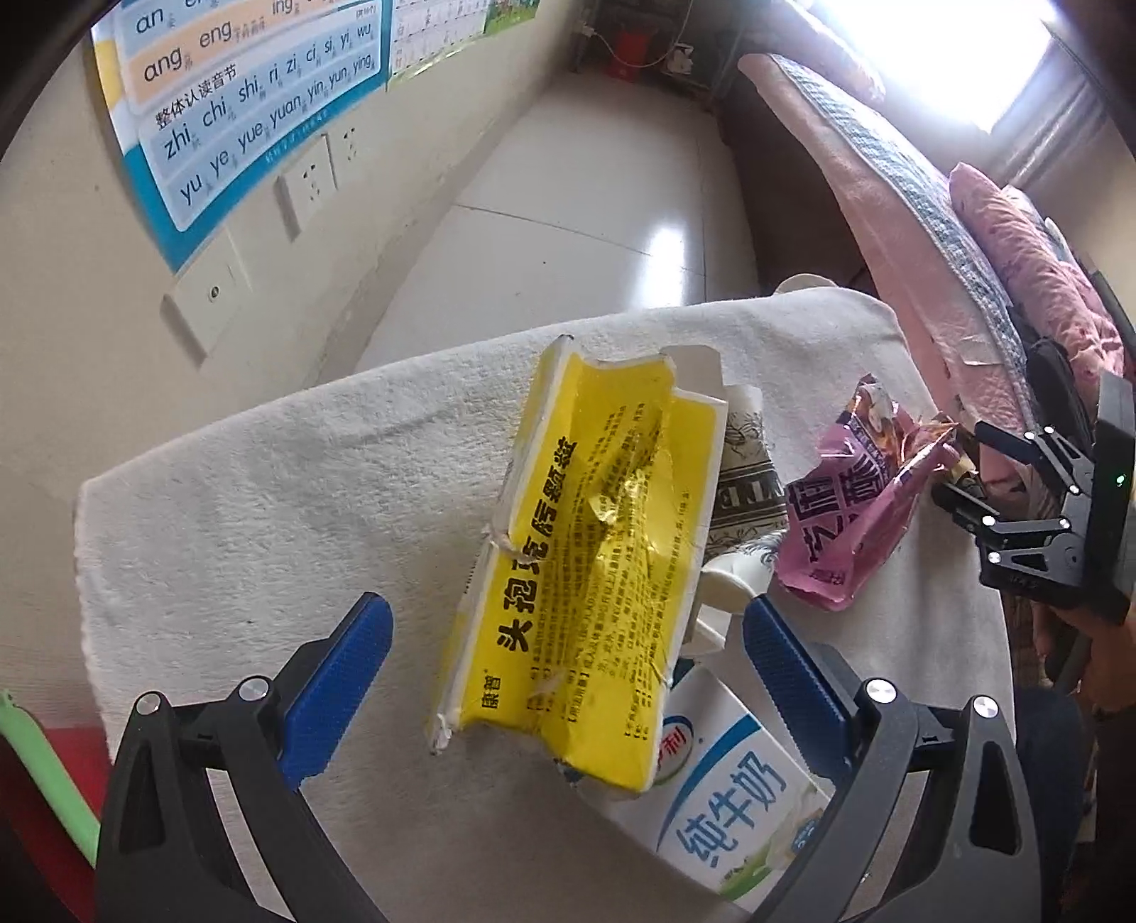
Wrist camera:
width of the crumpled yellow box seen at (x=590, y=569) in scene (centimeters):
5.4
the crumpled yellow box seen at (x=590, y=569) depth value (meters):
0.098
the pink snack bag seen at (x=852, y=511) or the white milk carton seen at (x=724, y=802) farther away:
pink snack bag
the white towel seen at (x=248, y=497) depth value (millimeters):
130
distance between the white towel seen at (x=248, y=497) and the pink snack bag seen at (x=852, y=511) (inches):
8.9
